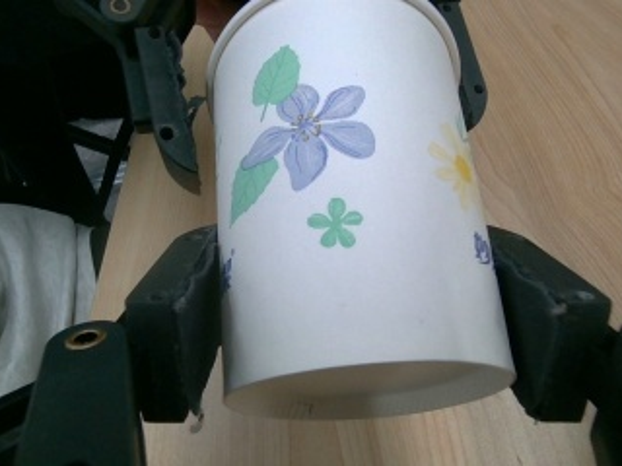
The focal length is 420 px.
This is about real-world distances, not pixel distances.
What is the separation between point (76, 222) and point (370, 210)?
0.38 m

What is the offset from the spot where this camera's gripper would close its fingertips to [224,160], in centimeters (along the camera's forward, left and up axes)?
(-2.1, 2.8, 2.2)

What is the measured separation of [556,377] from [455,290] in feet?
0.07

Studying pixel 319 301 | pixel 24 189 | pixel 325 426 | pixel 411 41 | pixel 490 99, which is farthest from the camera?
pixel 24 189

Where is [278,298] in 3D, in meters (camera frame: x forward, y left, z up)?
(0.071, 0.005, -0.011)

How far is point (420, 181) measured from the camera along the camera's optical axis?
75mm

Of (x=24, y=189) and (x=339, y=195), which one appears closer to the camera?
(x=339, y=195)

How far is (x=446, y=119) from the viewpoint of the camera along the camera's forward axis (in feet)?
0.28

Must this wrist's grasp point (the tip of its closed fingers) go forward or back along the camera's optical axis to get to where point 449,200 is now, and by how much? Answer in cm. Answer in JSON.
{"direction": "back", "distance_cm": 3.5}

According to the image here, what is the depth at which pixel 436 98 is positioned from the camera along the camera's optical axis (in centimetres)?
8.6

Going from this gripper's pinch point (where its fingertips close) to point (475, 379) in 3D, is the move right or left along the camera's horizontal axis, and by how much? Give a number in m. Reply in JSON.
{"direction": "right", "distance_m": 0.019}

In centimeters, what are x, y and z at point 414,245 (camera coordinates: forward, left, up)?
(7.0, -1.7, -0.2)

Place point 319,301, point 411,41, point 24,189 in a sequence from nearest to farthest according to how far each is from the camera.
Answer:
point 319,301
point 411,41
point 24,189

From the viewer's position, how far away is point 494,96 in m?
0.29

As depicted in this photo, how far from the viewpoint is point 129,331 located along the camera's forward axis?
67 millimetres

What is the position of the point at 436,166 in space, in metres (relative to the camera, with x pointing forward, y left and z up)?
(0.078, -0.023, 0.012)

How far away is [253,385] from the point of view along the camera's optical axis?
70 mm

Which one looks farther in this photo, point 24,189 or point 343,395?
point 24,189

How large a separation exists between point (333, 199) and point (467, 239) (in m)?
0.03

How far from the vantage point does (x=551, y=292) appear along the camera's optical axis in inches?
2.69

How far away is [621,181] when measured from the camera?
23.1 centimetres

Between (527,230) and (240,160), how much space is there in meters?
0.19

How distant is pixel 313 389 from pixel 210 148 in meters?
0.27

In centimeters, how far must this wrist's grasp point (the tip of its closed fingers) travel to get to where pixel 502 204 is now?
16.0

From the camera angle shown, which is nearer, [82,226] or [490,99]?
[490,99]

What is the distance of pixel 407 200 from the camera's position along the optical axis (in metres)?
0.07

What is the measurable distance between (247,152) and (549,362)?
6.6cm
